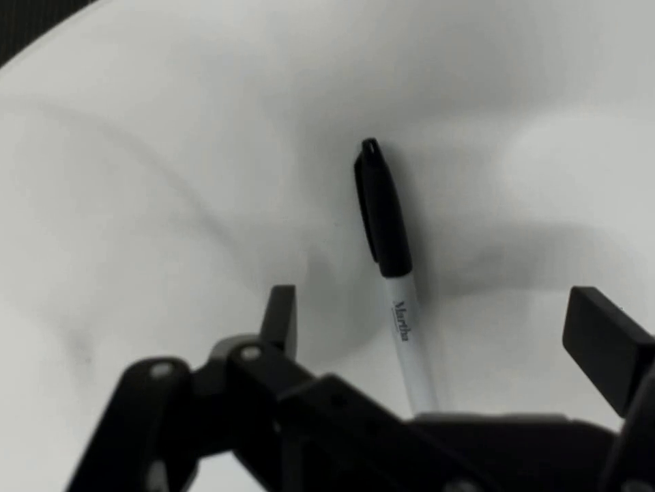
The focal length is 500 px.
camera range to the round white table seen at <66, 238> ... 22.5 centimeters
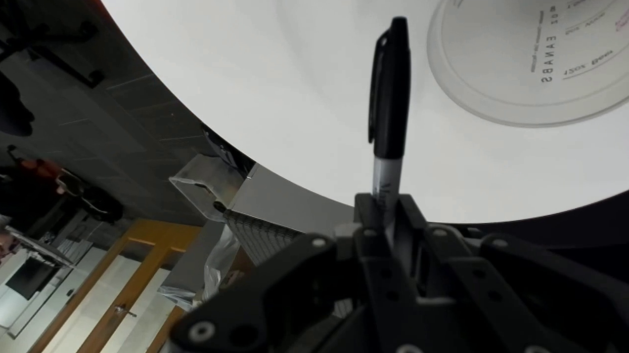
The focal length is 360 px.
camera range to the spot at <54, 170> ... 471.6 centimeters
